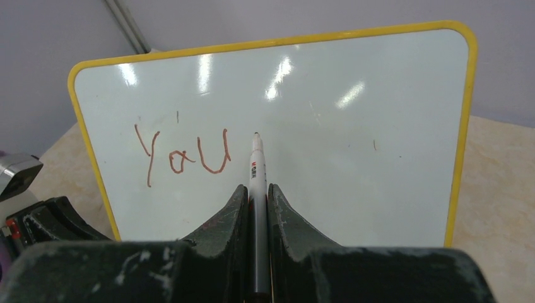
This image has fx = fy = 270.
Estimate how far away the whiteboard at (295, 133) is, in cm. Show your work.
Actual size ≈ 34.7 cm
Endpoints: (84, 133), (465, 133)
Size in pixels = 465 - 84 = 381 px
Depth = focal length * actual size / size in pixels = 270 * 34.7 / 381 = 24.6 cm
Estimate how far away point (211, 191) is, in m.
0.273
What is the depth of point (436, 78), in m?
0.211
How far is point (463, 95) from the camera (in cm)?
21.1
